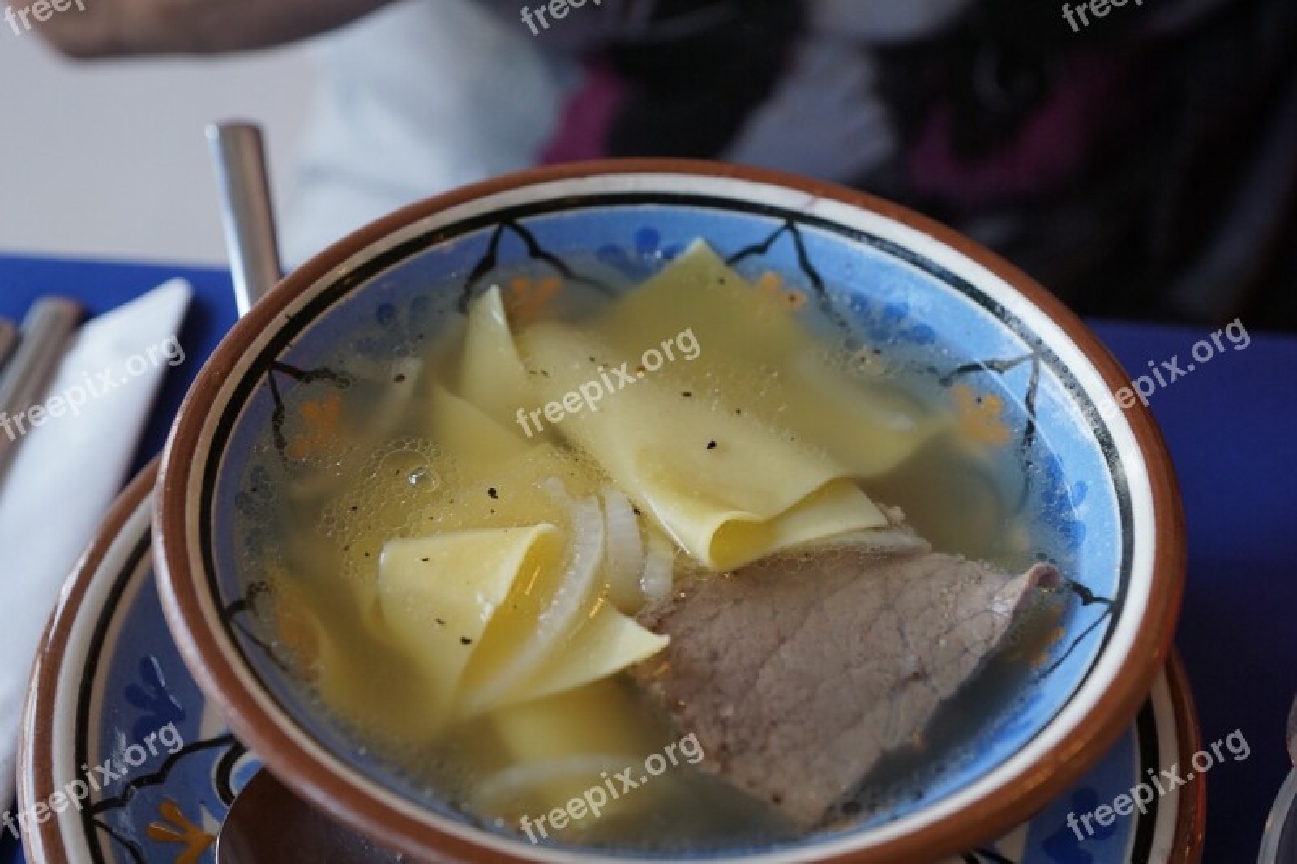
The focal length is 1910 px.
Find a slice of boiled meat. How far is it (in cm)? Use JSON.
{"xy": [824, 662], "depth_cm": 32.3}
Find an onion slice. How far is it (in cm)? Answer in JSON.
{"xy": [555, 607], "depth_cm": 32.8}
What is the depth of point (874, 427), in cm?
36.8
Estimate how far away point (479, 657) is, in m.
0.33
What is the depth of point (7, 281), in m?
0.43
